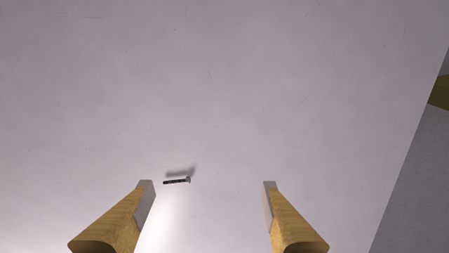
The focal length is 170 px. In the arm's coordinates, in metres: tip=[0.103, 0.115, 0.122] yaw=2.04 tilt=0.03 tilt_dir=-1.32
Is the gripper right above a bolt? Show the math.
Bolt: at (176, 180)
Going straight down, the gripper lands at: (216, 130)
Gap right in the image: about -0.056 m
Gap up in the image: about -0.080 m
Image right, in the arm's axes = (cos(yaw), sin(yaw)) = (cos(2.04), sin(2.04)) = (-0.452, 0.892)
Image up, in the arm's axes = (-sin(yaw), cos(yaw)) = (-0.892, -0.452)
Move = gap right * image right + gap up * image up = -0.056 * (-0.452, 0.892) + (-0.080) * (-0.892, -0.452) = (0.097, -0.014) m
New position = tip + move = (0.103, 0.115) + (0.097, -0.014) = (0.200, 0.101) m
Length of the move = sqrt(0.097^2 + (-0.014)^2) = 0.098 m
Lined up (within 0.02 m)? 0.098 >= 0.02, so no
